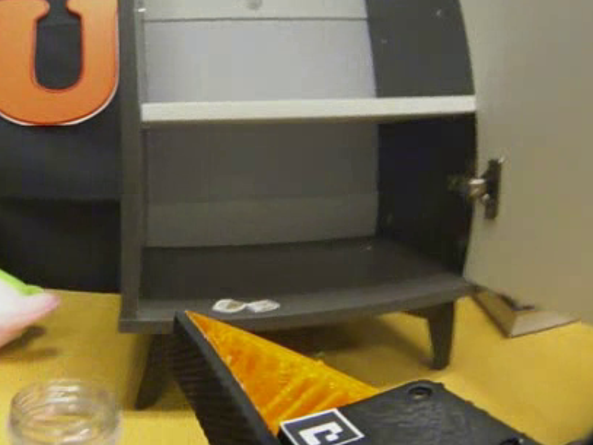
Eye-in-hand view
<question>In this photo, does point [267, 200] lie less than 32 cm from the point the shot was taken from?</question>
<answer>No.</answer>
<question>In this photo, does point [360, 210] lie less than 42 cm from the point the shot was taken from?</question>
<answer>No.</answer>
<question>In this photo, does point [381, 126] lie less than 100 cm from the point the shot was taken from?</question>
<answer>Yes.</answer>
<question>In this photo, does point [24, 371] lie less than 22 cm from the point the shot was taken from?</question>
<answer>No.</answer>
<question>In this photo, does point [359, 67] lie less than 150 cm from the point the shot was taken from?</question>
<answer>Yes.</answer>
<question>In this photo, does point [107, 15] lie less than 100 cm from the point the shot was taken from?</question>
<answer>Yes.</answer>
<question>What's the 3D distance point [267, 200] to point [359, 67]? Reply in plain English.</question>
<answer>The real-world distance between point [267, 200] and point [359, 67] is approximately 25.8 cm.</answer>
